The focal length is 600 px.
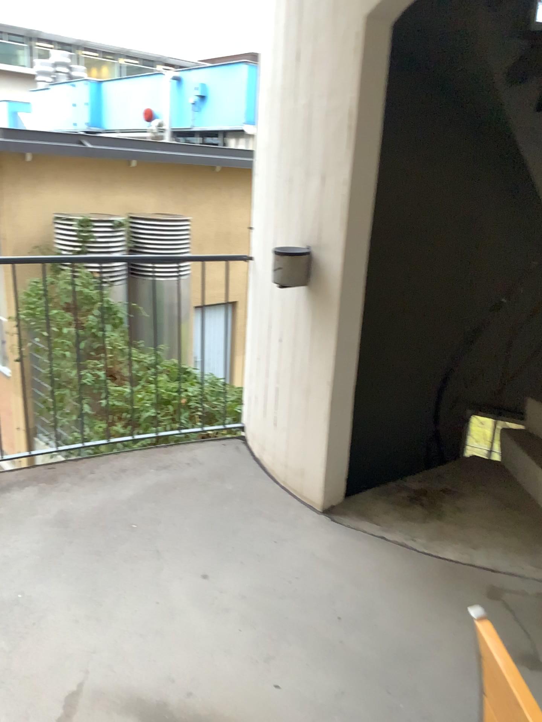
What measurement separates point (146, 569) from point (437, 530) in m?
1.26

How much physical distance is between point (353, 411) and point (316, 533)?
7.57 ft

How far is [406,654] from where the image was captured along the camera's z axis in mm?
1924

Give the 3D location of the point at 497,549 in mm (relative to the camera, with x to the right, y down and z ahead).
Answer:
(949, 824, 2510)

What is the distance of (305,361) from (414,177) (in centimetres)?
256

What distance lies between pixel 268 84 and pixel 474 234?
253 centimetres

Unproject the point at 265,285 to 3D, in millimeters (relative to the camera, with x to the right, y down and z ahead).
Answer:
(-22, -330, 2898)

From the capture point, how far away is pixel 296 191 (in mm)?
2523

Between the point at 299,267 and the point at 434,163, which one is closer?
the point at 299,267

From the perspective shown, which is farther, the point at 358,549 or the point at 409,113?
the point at 409,113

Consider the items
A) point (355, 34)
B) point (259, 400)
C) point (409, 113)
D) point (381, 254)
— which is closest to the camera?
point (355, 34)

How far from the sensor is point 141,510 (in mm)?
2613

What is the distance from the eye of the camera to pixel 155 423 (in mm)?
3234

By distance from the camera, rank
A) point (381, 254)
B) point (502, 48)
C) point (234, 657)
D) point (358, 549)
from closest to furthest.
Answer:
point (234, 657) < point (358, 549) < point (502, 48) < point (381, 254)

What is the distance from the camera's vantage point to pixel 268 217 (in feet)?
9.16

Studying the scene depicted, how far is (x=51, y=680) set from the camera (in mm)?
1742

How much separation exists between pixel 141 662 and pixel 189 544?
24.1 inches

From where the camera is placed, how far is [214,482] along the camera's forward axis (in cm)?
289

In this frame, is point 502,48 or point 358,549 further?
point 502,48

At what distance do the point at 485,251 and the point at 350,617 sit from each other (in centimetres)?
343

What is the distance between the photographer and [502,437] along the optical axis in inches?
129

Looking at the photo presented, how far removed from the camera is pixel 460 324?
16.0ft

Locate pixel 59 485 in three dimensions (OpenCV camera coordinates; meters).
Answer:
(-0.97, 0.61, 2.78)
